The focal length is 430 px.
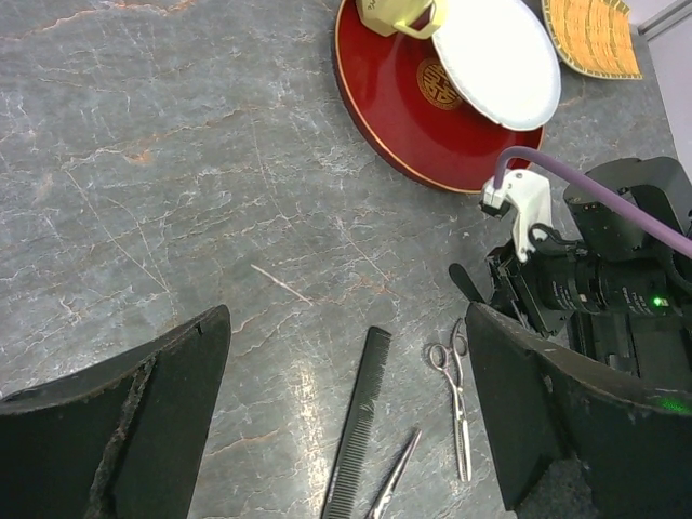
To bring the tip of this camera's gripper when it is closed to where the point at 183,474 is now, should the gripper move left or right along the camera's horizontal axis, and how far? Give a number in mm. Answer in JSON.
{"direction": "left", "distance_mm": 42}

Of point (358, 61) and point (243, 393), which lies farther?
point (358, 61)

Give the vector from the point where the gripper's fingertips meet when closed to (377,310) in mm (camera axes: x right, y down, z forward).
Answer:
(28, 33, 288)

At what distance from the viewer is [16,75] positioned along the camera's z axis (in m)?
0.343

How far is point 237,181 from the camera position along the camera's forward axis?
1.320ft

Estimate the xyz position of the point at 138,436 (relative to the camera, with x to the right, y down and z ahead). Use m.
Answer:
(-0.043, 0.036, 0.085)

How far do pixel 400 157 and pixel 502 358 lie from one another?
393 millimetres

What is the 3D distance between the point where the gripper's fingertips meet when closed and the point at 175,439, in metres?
0.067

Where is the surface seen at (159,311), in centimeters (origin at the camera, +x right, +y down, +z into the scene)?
(-16.2, 4.3, 35.4)

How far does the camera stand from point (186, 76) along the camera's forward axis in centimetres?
40.1

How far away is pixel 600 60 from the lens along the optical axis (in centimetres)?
66.4

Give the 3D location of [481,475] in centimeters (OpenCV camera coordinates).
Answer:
(13.9, 22.9, 45.0)

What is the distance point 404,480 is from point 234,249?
279mm

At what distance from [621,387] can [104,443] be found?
3.69 inches

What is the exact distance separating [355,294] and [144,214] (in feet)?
0.681

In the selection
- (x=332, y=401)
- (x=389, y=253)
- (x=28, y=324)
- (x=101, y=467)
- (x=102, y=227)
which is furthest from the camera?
(x=389, y=253)

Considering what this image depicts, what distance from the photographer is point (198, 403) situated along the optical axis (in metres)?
0.118

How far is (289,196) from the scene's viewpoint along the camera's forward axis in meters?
0.421

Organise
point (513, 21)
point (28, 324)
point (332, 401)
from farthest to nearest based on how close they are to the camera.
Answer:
1. point (513, 21)
2. point (332, 401)
3. point (28, 324)

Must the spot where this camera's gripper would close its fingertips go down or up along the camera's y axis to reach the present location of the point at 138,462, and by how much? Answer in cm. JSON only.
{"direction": "down", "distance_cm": 2.2}

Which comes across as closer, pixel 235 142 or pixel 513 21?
pixel 235 142

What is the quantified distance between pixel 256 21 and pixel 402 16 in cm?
15.7

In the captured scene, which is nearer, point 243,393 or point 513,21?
point 243,393

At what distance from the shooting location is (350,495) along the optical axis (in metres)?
0.389

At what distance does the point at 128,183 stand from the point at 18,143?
83mm

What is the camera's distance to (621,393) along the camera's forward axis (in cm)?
7.3

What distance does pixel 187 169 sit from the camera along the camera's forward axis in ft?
1.263
